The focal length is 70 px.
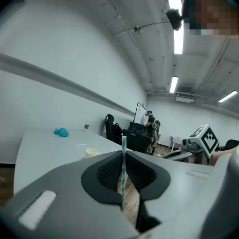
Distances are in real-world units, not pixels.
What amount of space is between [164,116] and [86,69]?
452.0 centimetres

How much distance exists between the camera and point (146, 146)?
0.980 metres

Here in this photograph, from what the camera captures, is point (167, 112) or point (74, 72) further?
point (167, 112)

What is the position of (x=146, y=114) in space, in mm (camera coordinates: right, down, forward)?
(1145, -233, 2925)

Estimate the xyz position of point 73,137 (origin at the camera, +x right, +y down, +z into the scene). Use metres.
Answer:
(-0.570, 0.223, 0.778)

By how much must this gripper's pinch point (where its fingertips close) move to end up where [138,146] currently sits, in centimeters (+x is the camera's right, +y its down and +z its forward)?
(28.5, 39.0, 97.5)

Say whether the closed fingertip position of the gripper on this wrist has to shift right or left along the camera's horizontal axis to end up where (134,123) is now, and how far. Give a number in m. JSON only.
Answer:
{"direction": "right", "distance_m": 0.223}

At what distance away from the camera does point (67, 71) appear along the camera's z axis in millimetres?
783

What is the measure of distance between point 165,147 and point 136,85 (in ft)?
12.454

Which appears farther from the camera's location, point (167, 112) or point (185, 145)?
point (167, 112)

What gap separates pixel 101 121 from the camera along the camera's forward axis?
1776 millimetres

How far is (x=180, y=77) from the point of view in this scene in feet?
7.063

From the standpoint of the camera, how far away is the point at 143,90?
3.590m

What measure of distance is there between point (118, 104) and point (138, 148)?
53.32 inches

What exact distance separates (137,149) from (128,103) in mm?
1739

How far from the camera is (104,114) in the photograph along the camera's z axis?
181.3 cm

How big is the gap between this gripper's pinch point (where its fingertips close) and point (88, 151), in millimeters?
468

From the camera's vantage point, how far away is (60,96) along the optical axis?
908mm

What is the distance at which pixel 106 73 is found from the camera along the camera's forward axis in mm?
1406

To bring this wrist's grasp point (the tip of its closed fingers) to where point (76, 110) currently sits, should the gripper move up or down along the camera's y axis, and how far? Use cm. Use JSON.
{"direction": "up", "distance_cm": 20.8}

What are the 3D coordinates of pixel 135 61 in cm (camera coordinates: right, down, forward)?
(54.5, -208.6, 207.0)

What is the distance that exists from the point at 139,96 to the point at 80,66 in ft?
9.302

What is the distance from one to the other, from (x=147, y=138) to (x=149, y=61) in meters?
2.765

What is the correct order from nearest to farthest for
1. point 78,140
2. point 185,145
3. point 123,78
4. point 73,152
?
point 185,145, point 73,152, point 78,140, point 123,78

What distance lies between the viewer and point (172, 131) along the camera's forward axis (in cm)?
357.9

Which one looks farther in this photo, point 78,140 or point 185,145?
point 78,140

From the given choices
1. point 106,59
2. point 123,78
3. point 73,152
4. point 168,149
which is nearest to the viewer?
point 73,152
